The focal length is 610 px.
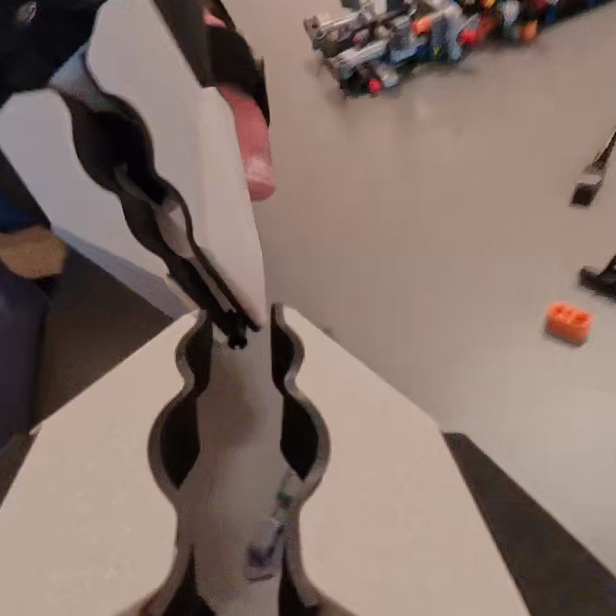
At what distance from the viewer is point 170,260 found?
0.535ft

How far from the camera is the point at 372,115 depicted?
0.38 metres

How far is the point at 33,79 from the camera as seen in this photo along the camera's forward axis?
18.9cm

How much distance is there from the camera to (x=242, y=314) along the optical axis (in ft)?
0.55

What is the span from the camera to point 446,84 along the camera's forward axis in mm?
380

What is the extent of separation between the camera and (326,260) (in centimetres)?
30.1

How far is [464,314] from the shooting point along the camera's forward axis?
263 millimetres

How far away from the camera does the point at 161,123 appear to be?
0.17 meters

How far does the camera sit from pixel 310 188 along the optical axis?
342mm
